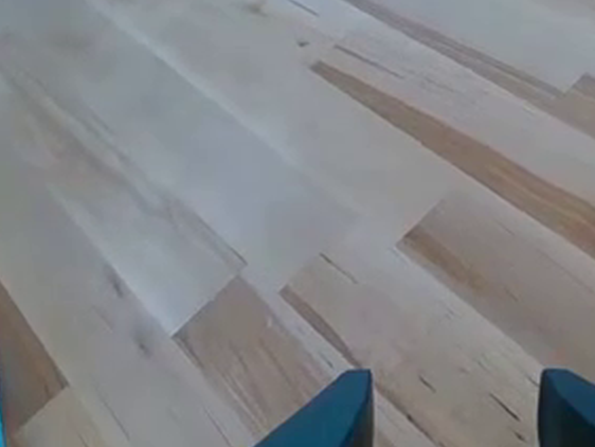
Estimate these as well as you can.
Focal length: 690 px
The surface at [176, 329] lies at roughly 11.7 inches from the camera.
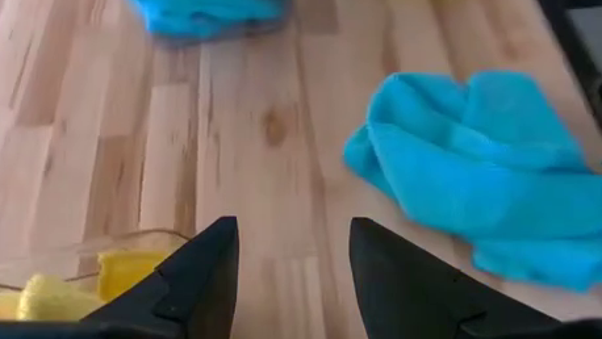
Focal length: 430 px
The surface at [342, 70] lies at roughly 15.1 inches from the camera.
